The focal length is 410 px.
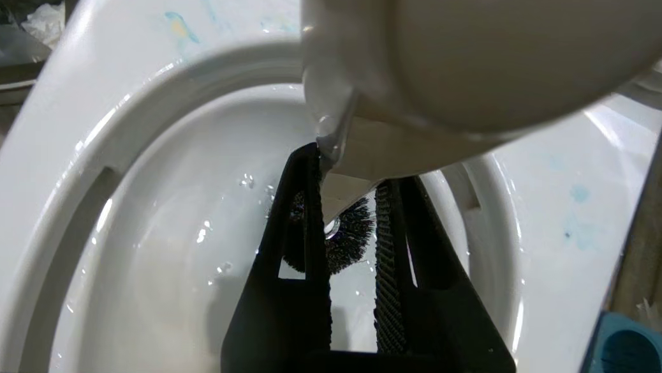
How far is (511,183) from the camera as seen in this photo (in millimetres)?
273

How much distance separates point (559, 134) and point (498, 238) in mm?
80

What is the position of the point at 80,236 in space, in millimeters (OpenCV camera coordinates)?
(-168, 34, 263)

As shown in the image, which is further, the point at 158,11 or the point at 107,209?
the point at 107,209

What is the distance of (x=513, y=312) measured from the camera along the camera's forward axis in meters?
0.26

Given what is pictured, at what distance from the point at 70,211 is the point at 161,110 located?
88mm

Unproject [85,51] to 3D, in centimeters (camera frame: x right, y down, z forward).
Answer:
(-15.4, -8.5, 24.5)

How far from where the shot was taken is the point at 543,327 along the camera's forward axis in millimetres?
258

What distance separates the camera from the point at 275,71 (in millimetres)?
299

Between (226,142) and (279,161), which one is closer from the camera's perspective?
(226,142)

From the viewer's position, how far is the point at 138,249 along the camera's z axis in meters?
0.32

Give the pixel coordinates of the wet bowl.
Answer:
(87, 109)

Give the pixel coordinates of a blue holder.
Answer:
(630, 354)

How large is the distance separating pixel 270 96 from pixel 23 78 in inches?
9.79

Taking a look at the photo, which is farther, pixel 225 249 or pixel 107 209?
pixel 225 249

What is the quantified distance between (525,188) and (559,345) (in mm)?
98

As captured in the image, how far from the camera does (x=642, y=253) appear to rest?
0.70 metres

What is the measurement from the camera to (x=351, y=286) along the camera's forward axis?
1.235ft

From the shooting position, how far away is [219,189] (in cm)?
37.3
